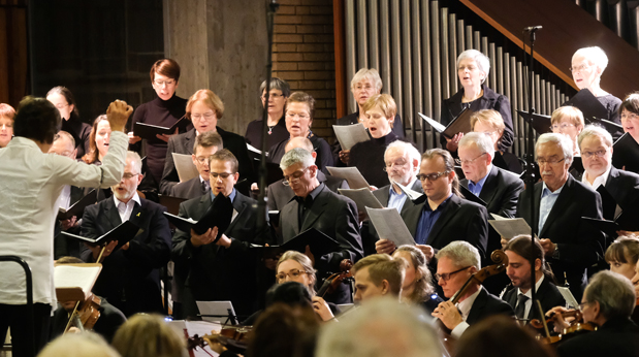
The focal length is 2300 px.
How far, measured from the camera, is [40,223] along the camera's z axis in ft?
28.6

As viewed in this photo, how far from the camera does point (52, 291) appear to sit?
344 inches

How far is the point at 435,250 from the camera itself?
1191 cm

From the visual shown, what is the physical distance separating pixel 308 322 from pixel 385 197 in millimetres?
7630

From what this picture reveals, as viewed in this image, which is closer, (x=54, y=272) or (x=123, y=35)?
(x=54, y=272)

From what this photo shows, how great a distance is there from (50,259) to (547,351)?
13.1 feet

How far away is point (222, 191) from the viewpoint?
501 inches

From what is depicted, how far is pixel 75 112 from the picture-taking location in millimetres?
16328

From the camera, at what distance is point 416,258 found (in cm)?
1038

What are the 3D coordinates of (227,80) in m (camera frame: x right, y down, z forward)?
(-0.72, -0.77, 18.12)

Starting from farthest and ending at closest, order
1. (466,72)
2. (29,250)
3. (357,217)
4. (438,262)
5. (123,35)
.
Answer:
(123,35) → (466,72) → (357,217) → (438,262) → (29,250)

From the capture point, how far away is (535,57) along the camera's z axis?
1863 cm

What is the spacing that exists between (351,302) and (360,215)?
1.28 meters

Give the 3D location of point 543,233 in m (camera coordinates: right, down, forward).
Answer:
(1.14, 0.28, 11.69)

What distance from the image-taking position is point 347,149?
14.6 metres

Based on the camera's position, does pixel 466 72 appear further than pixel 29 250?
Yes

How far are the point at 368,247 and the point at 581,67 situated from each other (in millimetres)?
2672

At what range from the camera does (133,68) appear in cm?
1959

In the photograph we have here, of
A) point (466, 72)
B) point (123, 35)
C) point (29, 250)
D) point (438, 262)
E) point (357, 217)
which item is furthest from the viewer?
point (123, 35)

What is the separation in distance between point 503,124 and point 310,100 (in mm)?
1244

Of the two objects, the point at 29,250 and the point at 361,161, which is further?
the point at 361,161

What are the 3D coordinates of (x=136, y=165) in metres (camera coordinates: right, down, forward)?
(-1.04, -0.07, 13.15)

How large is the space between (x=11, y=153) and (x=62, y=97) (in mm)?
7358
